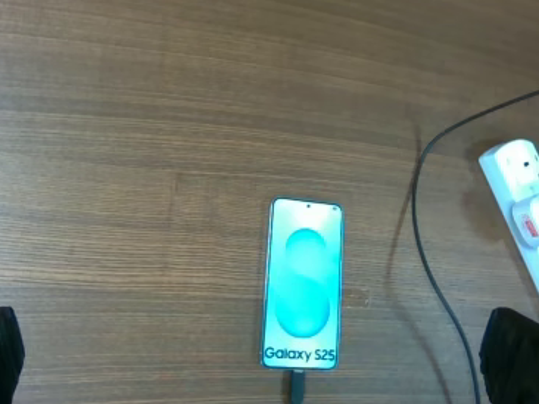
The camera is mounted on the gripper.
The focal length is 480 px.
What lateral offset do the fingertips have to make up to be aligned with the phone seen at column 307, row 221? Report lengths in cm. right 4.5 centimeters
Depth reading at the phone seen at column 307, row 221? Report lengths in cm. 43.6 centimeters
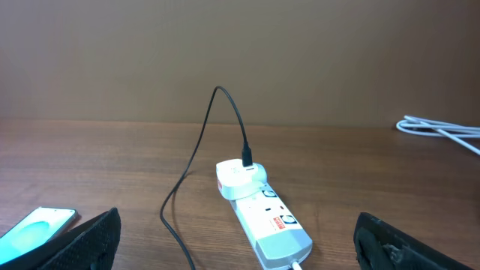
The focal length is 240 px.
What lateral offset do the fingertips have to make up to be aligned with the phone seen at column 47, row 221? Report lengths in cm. left 26.4 centimeters
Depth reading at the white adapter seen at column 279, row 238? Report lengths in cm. 28.3 centimeters
